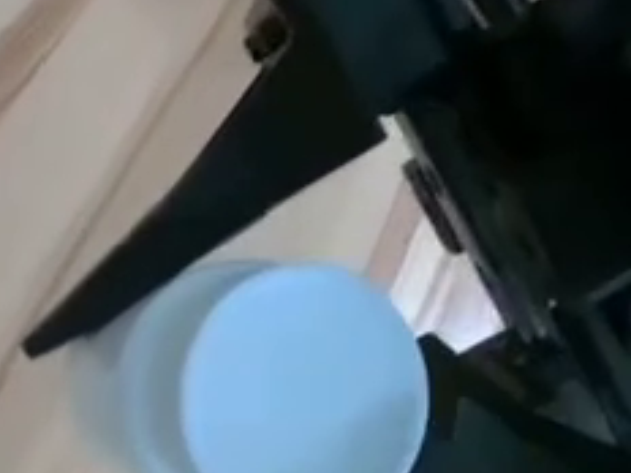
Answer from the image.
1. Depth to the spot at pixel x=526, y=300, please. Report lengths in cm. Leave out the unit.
16.0
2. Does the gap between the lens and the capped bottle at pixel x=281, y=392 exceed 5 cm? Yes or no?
Yes
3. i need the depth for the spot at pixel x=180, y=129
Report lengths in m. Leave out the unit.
0.391
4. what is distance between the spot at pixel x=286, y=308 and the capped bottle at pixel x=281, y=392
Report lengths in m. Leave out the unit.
0.011
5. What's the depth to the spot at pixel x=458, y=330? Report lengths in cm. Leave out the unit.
52.2
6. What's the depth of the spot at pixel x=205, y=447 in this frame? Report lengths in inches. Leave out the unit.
4.3
